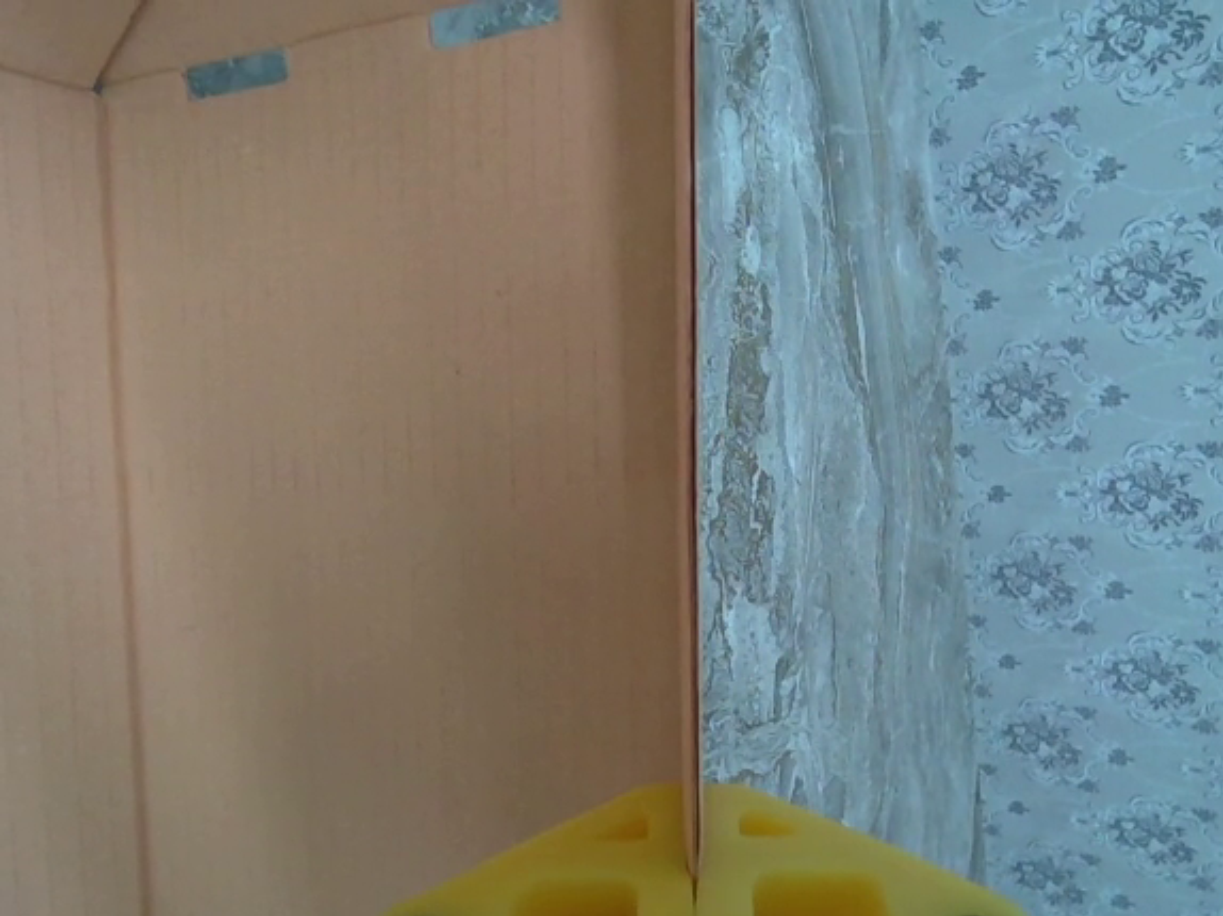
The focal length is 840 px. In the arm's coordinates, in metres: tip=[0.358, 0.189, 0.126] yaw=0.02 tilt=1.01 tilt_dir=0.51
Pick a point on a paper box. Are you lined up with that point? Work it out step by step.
Paper box: at (384, 491)
Spot straight below the gripper: (138, 674)
Error right in the image ≈ 0.019 m
Error up in the image ≈ 0.039 m
Image right, in the arm's axes = (cos(yaw), sin(yaw)) = (cos(0.02), sin(0.02)) = (1.000, 0.020)
Image up, in the arm's axes = (-sin(yaw), cos(yaw)) = (-0.020, 1.000)
Move = error right · image right + error up · image up = 0.019 · (1.000, 0.020) + 0.039 · (-0.020, 1.000) = (0.018, 0.039) m
Goal = tip + move = (0.358, 0.189) + (0.018, 0.039) = (0.376, 0.228) m
Length of the move = √(0.018² + 0.039²) = 0.043 m
Lined up (within 0.02 m)? 0.043 ≥ 0.02, so no
